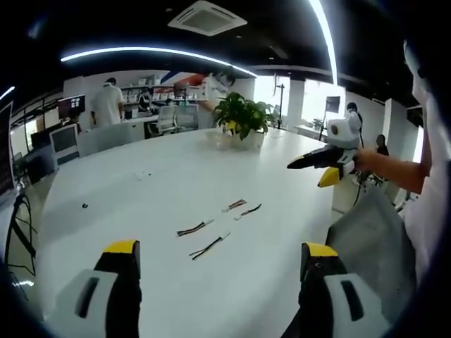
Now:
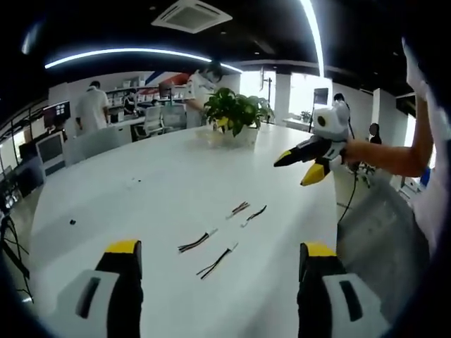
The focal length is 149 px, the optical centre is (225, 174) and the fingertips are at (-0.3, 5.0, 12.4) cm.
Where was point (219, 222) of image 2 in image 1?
[215, 214]
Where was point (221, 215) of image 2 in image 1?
[218, 208]
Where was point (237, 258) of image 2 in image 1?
[229, 246]
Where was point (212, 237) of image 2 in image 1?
[208, 226]
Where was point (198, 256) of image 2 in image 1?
[192, 240]
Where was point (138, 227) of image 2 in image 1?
[142, 214]
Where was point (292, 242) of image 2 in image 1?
[282, 238]
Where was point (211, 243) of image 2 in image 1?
[205, 230]
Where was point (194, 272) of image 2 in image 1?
[187, 253]
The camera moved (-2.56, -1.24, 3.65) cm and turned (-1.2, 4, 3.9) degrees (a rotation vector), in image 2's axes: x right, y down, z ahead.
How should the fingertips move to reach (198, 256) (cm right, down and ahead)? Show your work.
In image 1: (192, 240)
Lens distortion: too large to triangulate
Depth by eye ≈ 23.0 cm
Right of the camera ≈ -4.7 cm
Down from the camera ≈ 14.5 cm
Offset = (right, down, depth) - fingertips = (-4.7, 14.5, 23.0) - (-0.3, 5.0, 12.4) = (-4.4, 9.5, 10.6) cm
Between the fingers? no
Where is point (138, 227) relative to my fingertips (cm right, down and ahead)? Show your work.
In image 1: (142, 214)
Lens distortion: too large to triangulate
Depth by eye ≈ 27.2 cm
Right of the camera ≈ -19.1 cm
Down from the camera ≈ 11.8 cm
Offset = (right, down, depth) - fingertips = (-19.1, 11.8, 27.2) - (-0.3, 5.0, 12.4) = (-18.8, 6.8, 14.8) cm
Between the fingers? no
